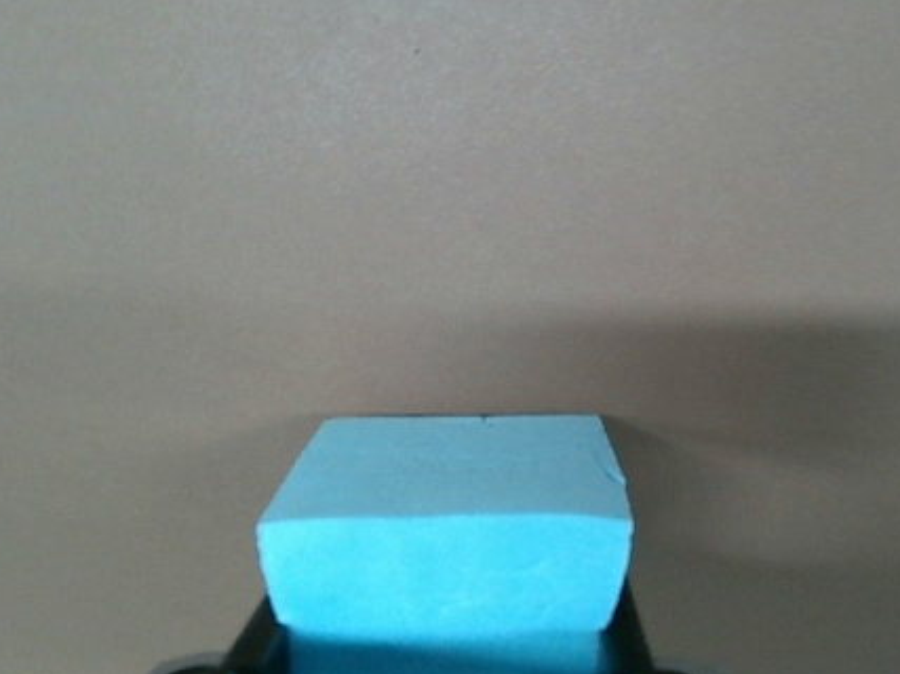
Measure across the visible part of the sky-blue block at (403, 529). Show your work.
Real span ≈ 5.9 cm
Opposite edges: (258, 531), (631, 526)
Apparent span = √((631 − 258)² + (531 − 526)²) = 373 px
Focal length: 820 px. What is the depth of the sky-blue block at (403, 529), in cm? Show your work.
Distance from the camera = focal length × real span / apparent span = 820 × 5.9 / 373 = 13.0 cm
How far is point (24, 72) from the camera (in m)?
0.204
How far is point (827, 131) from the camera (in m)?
0.179
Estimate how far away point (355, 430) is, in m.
0.178
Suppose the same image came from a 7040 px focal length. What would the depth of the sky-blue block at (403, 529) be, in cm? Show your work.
Distance from the camera = focal length × real span / apparent span = 7040 × 5.9 / 373 = 111.4 cm
